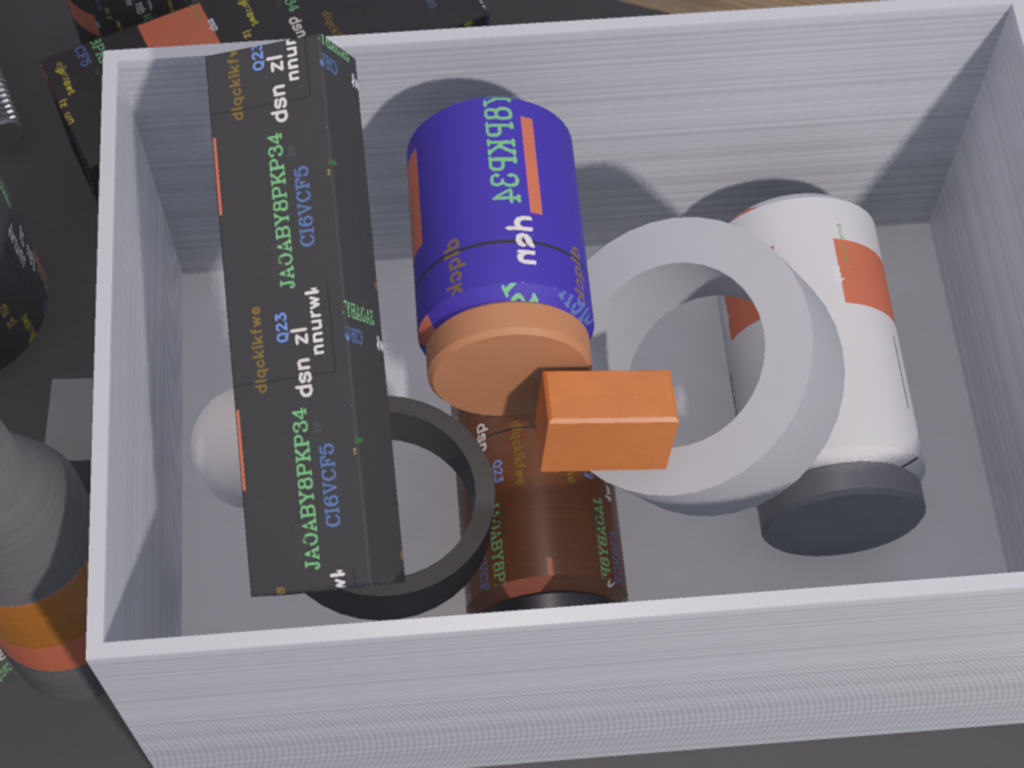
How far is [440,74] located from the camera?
75.6 centimetres

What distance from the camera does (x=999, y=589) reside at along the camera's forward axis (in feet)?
2.053

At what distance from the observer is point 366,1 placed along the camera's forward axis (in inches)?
34.28

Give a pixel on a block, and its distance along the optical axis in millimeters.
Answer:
[605, 420], 672 millimeters

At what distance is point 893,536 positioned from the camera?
79.1cm

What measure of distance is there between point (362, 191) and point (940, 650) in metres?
0.279

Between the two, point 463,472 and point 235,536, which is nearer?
point 463,472

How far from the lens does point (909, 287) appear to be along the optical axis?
0.876 m

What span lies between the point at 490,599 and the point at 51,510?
186 millimetres

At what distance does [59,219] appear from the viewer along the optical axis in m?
0.897

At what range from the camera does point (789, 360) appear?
69.3cm

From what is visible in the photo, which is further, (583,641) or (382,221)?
(382,221)

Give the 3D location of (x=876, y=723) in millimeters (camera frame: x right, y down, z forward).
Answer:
(154, 143, 760)

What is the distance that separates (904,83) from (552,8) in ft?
0.780

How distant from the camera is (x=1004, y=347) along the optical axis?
2.586 ft

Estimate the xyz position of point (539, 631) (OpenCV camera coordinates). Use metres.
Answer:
(0.010, 0.086, 0.625)

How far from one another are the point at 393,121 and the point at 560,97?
7.3 cm
